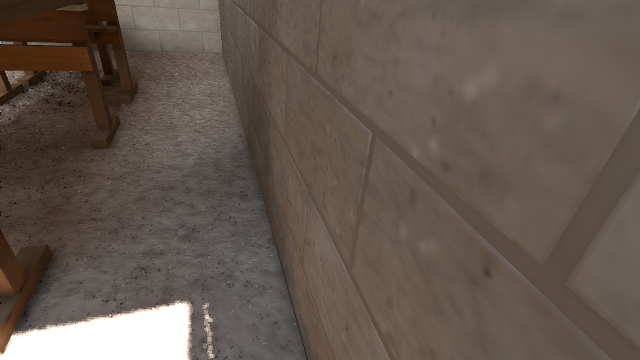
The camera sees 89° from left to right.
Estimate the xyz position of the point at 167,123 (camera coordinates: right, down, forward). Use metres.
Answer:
(-0.934, -0.346, 2.003)

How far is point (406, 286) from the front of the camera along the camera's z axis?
327 mm

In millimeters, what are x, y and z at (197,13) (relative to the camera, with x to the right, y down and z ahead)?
(-1354, -1840, 3612)

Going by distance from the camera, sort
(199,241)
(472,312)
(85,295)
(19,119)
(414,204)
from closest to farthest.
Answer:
(472,312) → (414,204) → (85,295) → (199,241) → (19,119)

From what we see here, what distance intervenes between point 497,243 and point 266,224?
43.26 inches

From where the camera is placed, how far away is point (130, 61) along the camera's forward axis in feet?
10.646

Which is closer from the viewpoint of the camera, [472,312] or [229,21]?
[472,312]

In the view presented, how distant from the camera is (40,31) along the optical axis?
1.458 metres

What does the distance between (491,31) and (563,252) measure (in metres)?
0.136

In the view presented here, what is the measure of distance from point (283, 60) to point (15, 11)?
0.877 metres

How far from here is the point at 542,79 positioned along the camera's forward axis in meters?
0.175

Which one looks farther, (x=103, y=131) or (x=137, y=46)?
(x=137, y=46)

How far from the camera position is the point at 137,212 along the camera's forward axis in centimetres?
126.0

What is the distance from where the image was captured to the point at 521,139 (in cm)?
19.0

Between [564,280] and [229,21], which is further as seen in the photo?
[229,21]

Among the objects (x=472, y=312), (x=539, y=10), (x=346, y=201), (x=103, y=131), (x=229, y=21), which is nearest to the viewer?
(x=539, y=10)

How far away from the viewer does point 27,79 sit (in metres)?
2.358

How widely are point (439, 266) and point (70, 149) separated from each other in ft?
6.392

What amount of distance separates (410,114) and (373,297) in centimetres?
23.3

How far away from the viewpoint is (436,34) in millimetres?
251

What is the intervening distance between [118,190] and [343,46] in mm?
1318

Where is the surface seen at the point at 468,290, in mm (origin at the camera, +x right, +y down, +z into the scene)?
(110, 82, 243)

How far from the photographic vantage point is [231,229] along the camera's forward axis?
122.6cm
